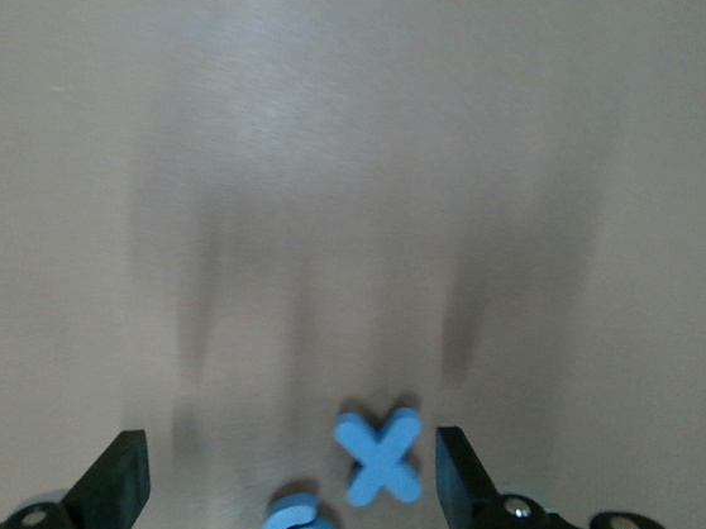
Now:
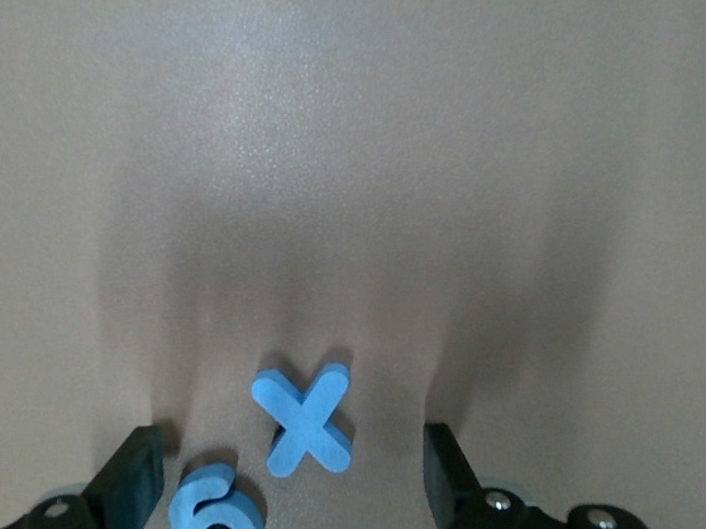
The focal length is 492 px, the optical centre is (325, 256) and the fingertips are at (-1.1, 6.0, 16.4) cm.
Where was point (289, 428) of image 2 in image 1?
[368, 464]
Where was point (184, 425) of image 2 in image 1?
[262, 455]
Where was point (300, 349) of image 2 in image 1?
[375, 395]
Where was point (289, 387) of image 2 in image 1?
[367, 429]
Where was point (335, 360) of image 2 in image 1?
[406, 404]
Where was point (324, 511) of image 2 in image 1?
out of view
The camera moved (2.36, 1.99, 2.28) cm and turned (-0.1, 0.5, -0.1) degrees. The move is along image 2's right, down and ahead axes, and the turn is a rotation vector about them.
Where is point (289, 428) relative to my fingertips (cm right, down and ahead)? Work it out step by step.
Match in image 1: (368, 464)
Lens distortion: small
Without the rotation = (368, 464) rotated by (0.1, -0.5, 0.1) degrees = (363, 463)
Disparity in x = 363 − 289 = 74 px
Pixels from centre = 363 − 325 = 38 px
Depth = (focal length × move right − pixels from centre × move ahead) / disparity = (492 × 2.36 − 38 × 2.28) / 74 = (1161.12 − 86.64) / 74 = 1074.48 / 74 = 14.5 cm
Right of the camera = (x − centre x) × depth / focal length = (289 − 325) × 14.5 / 492 = -1.1 cm
Down from the camera = (y − centre y) × depth / focal length = (428 − 256) × 14.5 / 492 = 5.1 cm
From the fingertips = (right, down, depth) − fingertips = (-1.1, 5.1, 14.5) − (-1.1, 6.0, 16.4) = (0.0, -0.9, -1.9) cm
Between the fingers? maybe
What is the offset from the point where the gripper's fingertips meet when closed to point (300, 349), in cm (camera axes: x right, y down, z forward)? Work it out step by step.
Match in image 1: (375, 395)
Lens distortion: small
Without the rotation = (375, 395) rotated by (0.1, -0.5, 0.1) degrees = (370, 394)
Disparity in x = 370 − 300 = 70 px
Pixels from centre = 370 − 325 = 45 px
Depth = (focal length × move right − pixels from centre × move ahead) / disparity = (492 × 2.36 − 45 × 2.28) / 70 = (1161.12 − 102.6) / 70 = 1058.52 / 70 = 15.1 cm
Right of the camera = (x − centre x) × depth / focal length = (300 − 325) × 15.1 / 492 = -0.8 cm
Down from the camera = (y − centre y) × depth / focal length = (349 − 256) × 15.1 / 492 = 2.9 cm
From the fingertips = (right, down, depth) − fingertips = (-0.8, 2.9, 15.1) − (-1.1, 6.0, 16.4) = (0.3, -3.1, -1.3) cm
Between the fingers? no
